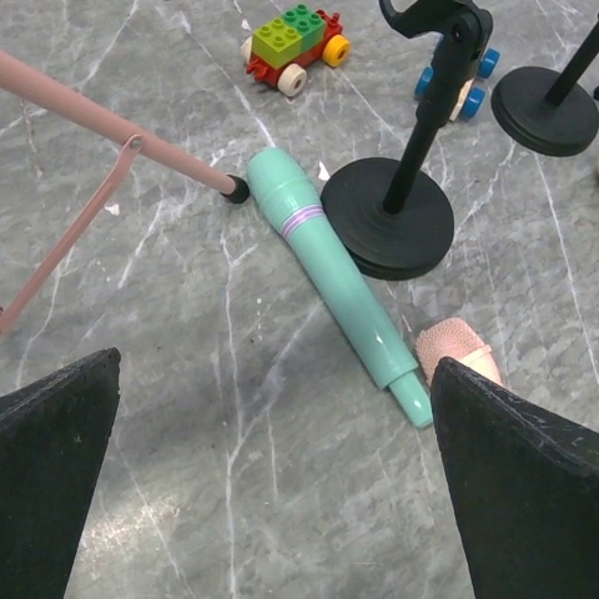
Q1. how much do we shift the wrist sideways to center the fingers on the black round-base stand at (397, 243)
I need it in inches. Digits only. Count left as positive.
A1. -3.3

Q2. Under 5.3 inches from my fingertips to the mint-green microphone at (280, 186)?
A2. No.

Q3. How far must you still advance to be level with the black round-base stand at (397, 243)? I need it in inches. Digits only.
A3. 8.9

